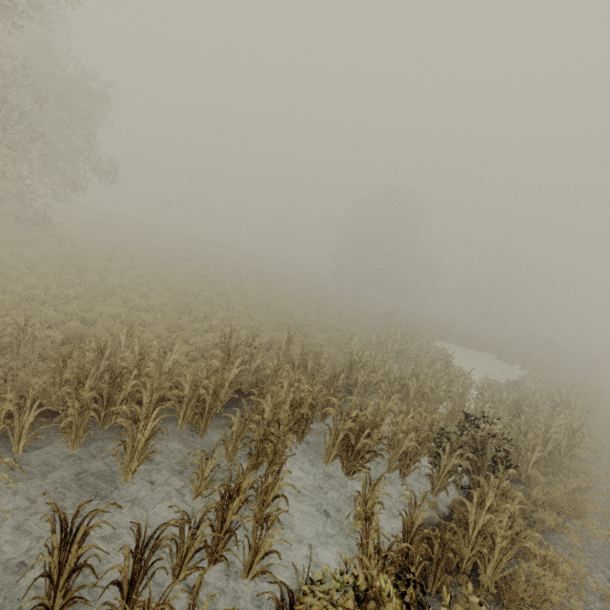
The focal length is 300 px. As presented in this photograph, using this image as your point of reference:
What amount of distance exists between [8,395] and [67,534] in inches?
118

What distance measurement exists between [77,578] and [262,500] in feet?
8.75

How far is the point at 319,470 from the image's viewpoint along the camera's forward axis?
756cm

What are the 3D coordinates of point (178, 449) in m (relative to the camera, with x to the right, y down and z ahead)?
(-2.79, 3.18, 6.73)

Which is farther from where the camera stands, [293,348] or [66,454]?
[293,348]

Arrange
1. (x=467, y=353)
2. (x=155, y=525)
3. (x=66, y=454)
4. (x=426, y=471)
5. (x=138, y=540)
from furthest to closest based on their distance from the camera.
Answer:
(x=467, y=353), (x=426, y=471), (x=66, y=454), (x=155, y=525), (x=138, y=540)

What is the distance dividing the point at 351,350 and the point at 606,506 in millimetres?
10435

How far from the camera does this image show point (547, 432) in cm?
1084

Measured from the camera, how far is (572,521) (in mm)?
8367

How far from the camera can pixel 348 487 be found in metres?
7.32

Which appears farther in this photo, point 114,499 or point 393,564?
point 114,499

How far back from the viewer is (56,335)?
8617mm

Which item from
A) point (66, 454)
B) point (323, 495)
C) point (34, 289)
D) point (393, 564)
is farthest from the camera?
point (34, 289)

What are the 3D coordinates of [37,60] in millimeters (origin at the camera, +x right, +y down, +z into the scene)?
(-15901, -14541, 18141)

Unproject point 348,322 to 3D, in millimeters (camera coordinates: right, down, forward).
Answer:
(3546, 1442, 24938)

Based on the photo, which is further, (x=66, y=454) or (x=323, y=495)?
(x=323, y=495)

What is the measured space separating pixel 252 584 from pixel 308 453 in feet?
11.4

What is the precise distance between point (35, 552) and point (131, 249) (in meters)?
24.3
